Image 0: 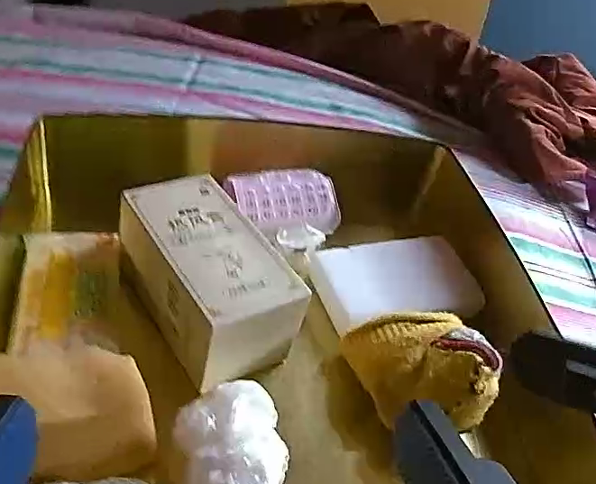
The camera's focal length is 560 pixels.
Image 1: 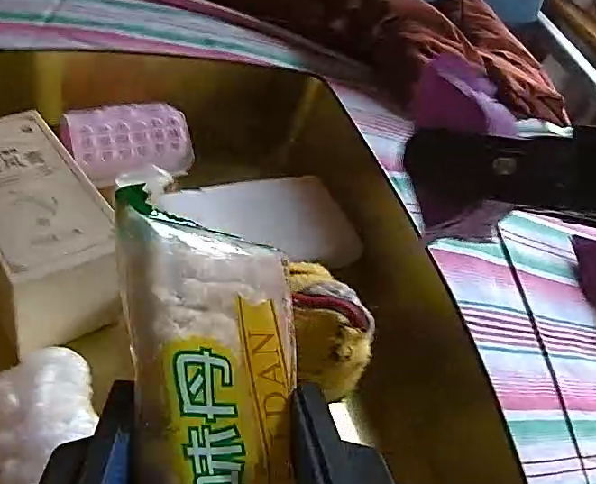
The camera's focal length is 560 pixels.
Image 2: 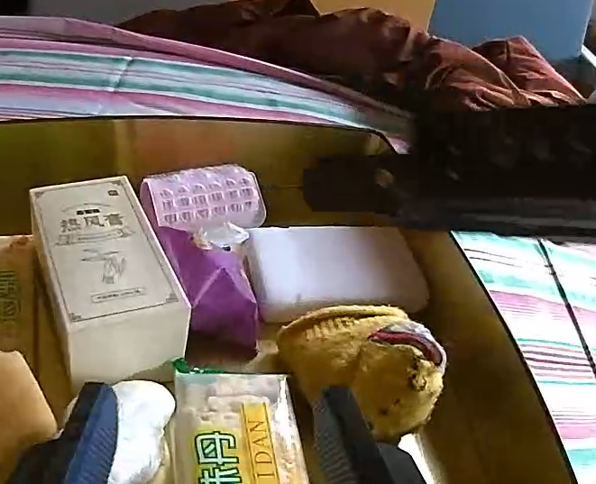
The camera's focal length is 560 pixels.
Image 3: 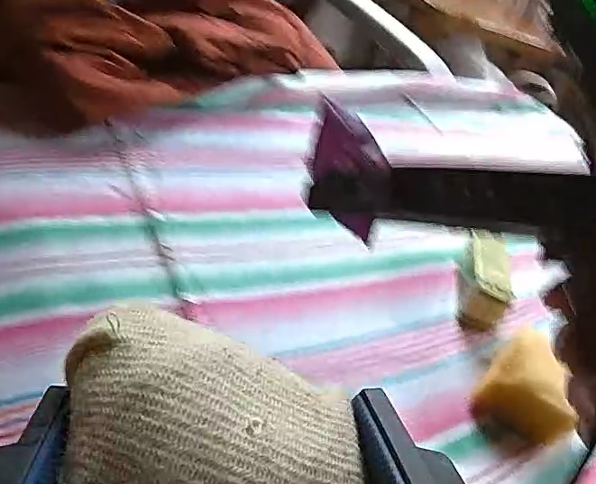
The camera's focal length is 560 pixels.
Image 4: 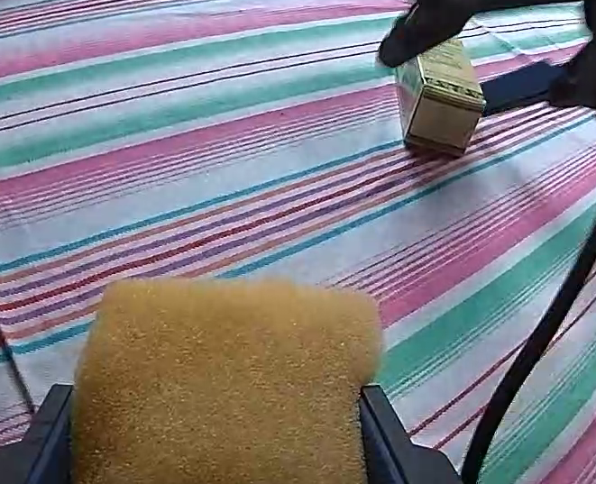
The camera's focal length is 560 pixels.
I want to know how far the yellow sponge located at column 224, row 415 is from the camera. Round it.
About 0.11 m
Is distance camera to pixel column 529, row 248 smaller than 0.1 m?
No
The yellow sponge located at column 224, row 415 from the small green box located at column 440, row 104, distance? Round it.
About 0.18 m
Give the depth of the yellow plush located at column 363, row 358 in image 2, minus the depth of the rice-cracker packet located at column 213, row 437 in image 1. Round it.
0.13 m
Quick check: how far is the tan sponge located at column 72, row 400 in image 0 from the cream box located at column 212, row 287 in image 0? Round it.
About 0.08 m
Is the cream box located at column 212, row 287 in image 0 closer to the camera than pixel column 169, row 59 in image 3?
Yes
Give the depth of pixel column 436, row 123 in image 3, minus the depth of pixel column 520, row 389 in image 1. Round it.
0.30 m
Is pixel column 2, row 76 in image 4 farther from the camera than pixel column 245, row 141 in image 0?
No
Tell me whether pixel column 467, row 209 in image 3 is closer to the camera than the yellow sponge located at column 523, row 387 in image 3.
Yes
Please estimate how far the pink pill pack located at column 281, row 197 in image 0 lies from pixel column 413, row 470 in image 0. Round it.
About 0.23 m
